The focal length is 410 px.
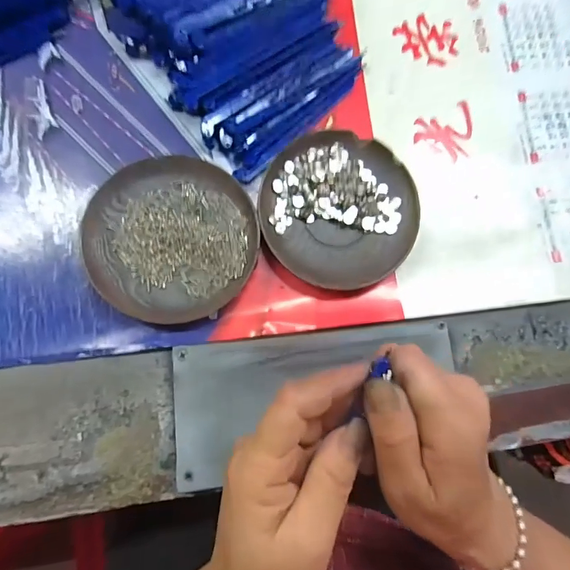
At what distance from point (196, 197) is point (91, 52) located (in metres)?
0.14

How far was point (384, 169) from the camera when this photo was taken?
308 mm

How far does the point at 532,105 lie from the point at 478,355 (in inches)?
8.29

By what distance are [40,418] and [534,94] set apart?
17.74 inches

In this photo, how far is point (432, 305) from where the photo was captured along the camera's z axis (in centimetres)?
30.1

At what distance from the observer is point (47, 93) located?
0.31m

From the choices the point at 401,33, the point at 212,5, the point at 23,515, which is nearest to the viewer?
the point at 23,515

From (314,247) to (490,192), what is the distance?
0.492 feet

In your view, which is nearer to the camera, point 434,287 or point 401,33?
point 434,287

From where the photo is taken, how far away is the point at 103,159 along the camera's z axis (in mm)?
301

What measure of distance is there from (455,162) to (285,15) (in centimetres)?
17.2

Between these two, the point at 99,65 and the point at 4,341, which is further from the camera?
the point at 99,65

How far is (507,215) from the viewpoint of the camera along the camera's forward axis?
325 mm

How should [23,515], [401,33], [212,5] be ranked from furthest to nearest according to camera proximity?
[401,33]
[212,5]
[23,515]

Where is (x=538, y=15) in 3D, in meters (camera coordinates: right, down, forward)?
(0.216, -0.230, 0.349)

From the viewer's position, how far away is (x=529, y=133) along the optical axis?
1.095 feet

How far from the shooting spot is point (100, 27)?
0.32 metres

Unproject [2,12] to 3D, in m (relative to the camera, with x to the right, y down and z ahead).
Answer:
(-0.209, -0.201, 0.303)

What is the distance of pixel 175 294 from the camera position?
0.933 ft

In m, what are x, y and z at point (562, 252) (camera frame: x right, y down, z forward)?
(0.215, -0.025, 0.319)

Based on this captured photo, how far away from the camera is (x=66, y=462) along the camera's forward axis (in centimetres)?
27.0

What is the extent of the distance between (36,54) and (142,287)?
7.80 inches
